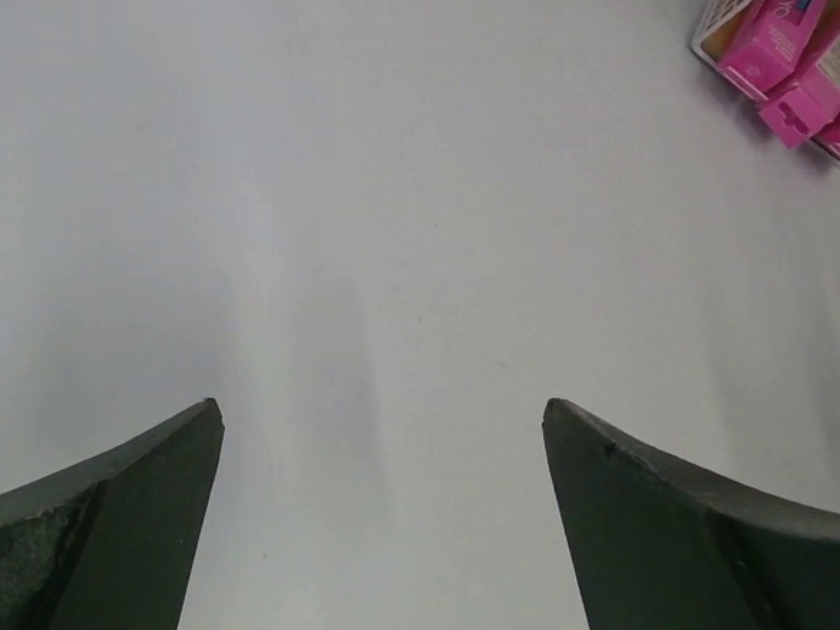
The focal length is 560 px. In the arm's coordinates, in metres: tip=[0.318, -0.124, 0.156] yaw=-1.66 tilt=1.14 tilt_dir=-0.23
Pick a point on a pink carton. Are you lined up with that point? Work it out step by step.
Pink carton: pixel (761, 56)
Going straight down, the gripper lands at: (302, 448)
Gap right in the picture: about 0.304 m
Gap up in the picture: about 0.268 m
Picture right, in the arm's axes = (cos(yaw), sin(yaw)) = (cos(-1.66), sin(-1.66)) = (-0.089, -0.996)
Picture up, in the arm's axes = (-sin(yaw), cos(yaw)) = (0.996, -0.089)
Move = gap right * picture right + gap up * picture up = 0.304 * (-0.089, -0.996) + 0.268 * (0.996, -0.089) = (0.240, -0.327) m
Goal = tip + move = (0.318, -0.124) + (0.240, -0.327) = (0.558, -0.451) m
Distance to move = sqrt(0.240^2 + (-0.327)^2) = 0.406 m
Lined up (within 0.02 m)? 0.406 >= 0.02, so no
